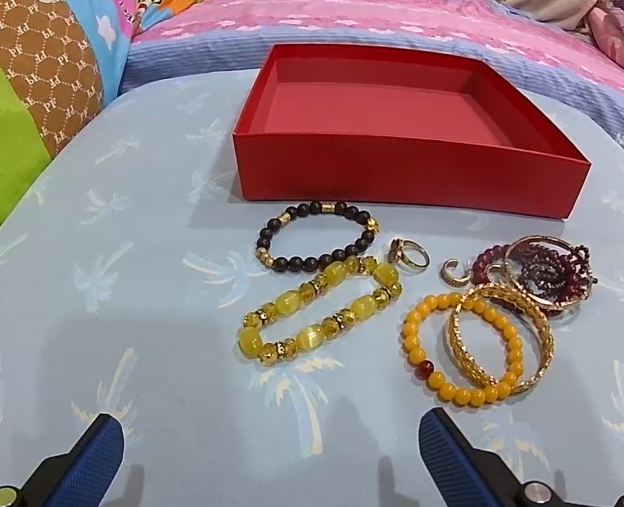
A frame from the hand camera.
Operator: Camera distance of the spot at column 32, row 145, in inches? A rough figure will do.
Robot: In this image, the depth of the spot at column 32, row 145 is roughly 12 inches.
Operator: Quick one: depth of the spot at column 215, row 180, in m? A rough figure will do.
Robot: The spot at column 215, row 180 has a depth from the camera of 0.28 meters.
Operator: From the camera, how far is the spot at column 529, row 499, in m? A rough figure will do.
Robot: The camera sees the spot at column 529, row 499 at a depth of 0.06 meters.
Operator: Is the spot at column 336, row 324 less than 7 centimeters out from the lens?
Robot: No
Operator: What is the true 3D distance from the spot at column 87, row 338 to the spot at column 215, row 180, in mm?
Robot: The straight-line distance between the spot at column 87, row 338 and the spot at column 215, row 180 is 147 millimeters.
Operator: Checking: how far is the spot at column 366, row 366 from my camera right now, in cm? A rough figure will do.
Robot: The range from the camera to the spot at column 366, row 366 is 17 centimeters.
